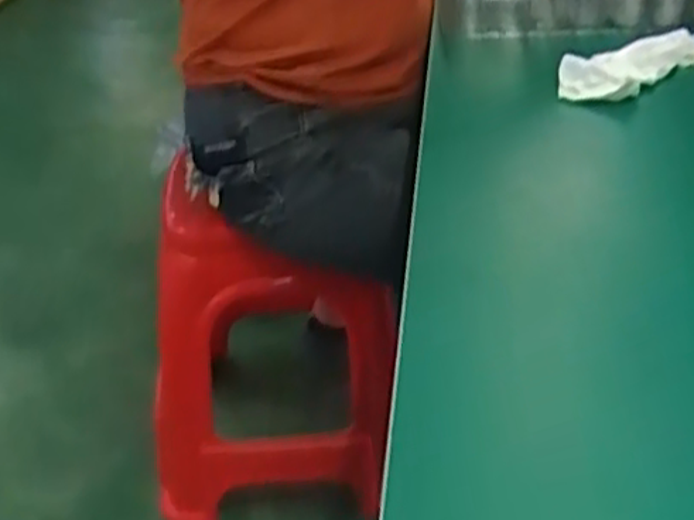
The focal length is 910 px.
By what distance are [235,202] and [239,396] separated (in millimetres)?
500

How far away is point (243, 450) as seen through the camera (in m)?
1.317

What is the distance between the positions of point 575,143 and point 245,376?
82.5 centimetres

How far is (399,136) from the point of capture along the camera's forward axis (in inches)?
44.82

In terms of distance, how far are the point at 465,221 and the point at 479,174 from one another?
4.5 cm

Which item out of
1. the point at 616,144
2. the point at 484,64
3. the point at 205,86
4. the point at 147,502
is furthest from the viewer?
the point at 147,502

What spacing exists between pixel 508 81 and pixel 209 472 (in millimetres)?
737

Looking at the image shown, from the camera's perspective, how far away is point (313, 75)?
1.011 m

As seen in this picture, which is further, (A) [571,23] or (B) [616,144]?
(A) [571,23]

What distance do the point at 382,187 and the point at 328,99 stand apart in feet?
0.393

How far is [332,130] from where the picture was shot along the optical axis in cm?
107.6

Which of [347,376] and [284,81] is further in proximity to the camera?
[347,376]

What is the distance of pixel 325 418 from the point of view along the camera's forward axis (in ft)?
4.823

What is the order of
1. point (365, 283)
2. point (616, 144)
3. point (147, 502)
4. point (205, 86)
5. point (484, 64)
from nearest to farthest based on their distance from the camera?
point (616, 144)
point (484, 64)
point (205, 86)
point (365, 283)
point (147, 502)

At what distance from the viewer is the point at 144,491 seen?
1401 millimetres

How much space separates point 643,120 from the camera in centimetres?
79.3

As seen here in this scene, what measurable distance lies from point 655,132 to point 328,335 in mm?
667

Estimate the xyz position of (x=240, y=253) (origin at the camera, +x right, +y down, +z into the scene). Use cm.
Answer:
(-13.7, -0.8, 117.2)

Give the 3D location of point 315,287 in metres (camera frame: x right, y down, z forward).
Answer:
(-0.043, 0.038, 1.254)

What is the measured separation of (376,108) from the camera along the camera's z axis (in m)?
1.070

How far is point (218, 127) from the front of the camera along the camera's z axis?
3.397 ft

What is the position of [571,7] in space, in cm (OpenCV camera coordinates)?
(24.0, -26.9, 97.9)

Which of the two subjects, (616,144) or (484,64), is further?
(484,64)
